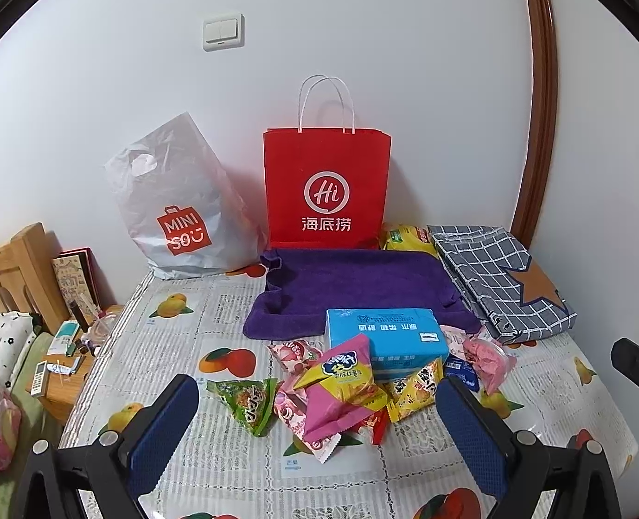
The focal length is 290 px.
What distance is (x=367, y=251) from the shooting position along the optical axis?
0.582 m

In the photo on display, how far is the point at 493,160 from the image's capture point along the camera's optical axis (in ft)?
2.047

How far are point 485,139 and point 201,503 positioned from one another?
0.880m

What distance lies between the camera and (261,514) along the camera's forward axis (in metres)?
0.189

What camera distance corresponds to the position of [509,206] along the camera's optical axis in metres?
0.688

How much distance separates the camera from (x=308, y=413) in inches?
10.07

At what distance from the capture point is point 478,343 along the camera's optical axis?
1.124 ft

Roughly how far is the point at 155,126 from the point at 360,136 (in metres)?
0.458

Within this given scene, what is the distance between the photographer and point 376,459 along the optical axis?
0.246m

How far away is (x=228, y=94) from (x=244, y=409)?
590mm

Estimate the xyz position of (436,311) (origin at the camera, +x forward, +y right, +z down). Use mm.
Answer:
(460, 203, 86)

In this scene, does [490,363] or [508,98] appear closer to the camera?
[490,363]

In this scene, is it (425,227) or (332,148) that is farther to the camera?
(425,227)

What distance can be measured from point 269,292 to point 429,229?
0.411 meters

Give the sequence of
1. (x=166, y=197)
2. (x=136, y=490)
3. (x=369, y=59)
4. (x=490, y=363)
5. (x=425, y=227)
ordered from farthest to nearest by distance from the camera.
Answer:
(x=425, y=227) > (x=369, y=59) > (x=166, y=197) > (x=490, y=363) > (x=136, y=490)

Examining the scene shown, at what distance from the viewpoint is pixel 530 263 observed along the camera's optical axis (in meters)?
0.546

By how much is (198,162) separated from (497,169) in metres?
0.712

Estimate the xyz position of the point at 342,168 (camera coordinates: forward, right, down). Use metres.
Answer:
(0.506, 0.043, -0.168)

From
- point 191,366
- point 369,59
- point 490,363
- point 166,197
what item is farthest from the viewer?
point 369,59

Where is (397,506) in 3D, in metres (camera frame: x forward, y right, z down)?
(0.196, 0.080, 0.242)

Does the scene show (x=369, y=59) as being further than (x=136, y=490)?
Yes

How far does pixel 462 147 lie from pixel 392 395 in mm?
602

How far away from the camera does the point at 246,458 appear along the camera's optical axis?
0.795 ft
